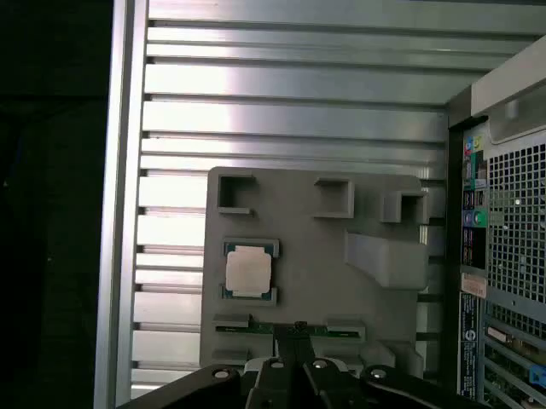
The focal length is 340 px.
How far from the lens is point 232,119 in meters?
0.354

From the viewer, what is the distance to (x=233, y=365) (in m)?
0.325

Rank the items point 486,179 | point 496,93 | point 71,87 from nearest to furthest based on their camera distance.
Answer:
1. point 496,93
2. point 486,179
3. point 71,87

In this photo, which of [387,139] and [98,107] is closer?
[387,139]

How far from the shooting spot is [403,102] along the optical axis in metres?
0.354

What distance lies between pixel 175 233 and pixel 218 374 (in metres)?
0.260

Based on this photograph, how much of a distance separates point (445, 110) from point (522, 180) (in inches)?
5.12

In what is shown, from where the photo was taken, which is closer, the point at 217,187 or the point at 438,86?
the point at 217,187

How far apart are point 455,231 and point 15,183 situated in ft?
4.538

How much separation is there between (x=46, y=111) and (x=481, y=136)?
1349 millimetres

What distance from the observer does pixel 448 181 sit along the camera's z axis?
334 millimetres

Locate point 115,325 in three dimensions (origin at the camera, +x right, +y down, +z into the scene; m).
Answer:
(-0.162, 0.122, 0.350)

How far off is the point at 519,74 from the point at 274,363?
26.1 centimetres

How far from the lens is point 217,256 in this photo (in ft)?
1.122

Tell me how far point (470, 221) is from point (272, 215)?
19.0 centimetres

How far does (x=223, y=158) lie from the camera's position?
35.3 centimetres

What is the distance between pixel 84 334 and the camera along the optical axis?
3.864 ft

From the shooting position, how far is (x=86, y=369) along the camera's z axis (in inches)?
46.30

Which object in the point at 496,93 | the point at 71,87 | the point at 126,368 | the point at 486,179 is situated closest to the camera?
the point at 496,93

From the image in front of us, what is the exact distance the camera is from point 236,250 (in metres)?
0.329

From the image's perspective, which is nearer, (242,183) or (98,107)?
(242,183)

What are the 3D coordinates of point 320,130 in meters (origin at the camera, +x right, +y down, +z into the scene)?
(0.051, -0.081, 0.353)

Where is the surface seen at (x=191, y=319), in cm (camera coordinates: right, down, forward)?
(-8.2, 11.5, 34.7)
